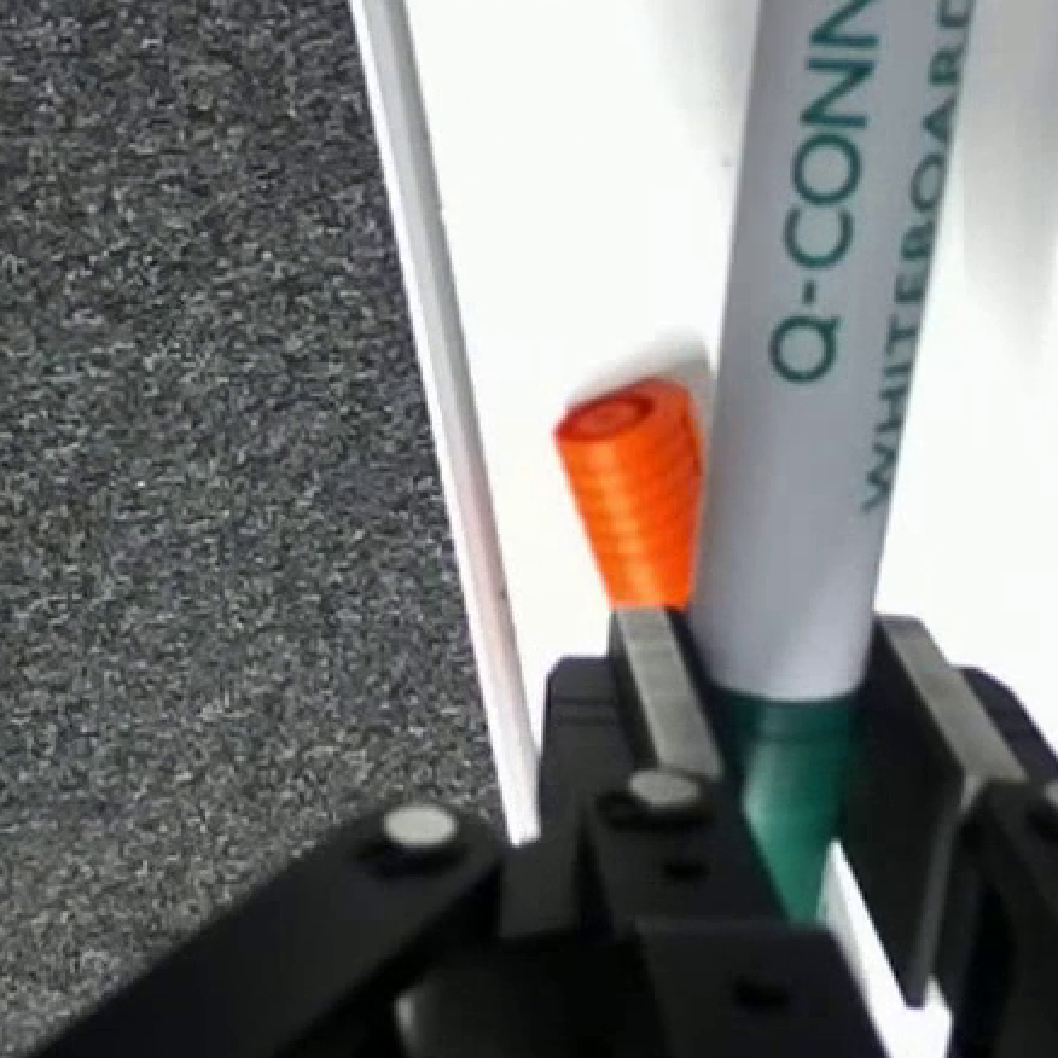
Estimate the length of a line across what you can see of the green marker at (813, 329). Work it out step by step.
True size ≈ 1.7 cm
Endpoints: (722, 317), (916, 343)
Size in pixels = √((916 − 722)² + (343 − 317)²) = 196 px
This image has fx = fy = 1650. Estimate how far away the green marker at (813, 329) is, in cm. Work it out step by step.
Distance from the camera = focal length × true size / size in pixels = 1650 × 1.7 / 196 = 14.3 cm
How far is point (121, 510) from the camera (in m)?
0.935
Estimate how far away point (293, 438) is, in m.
0.932
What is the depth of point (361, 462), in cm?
94.5
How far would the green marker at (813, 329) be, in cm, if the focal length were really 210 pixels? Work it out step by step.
Distance from the camera = focal length × true size / size in pixels = 210 × 1.7 / 196 = 1.8 cm
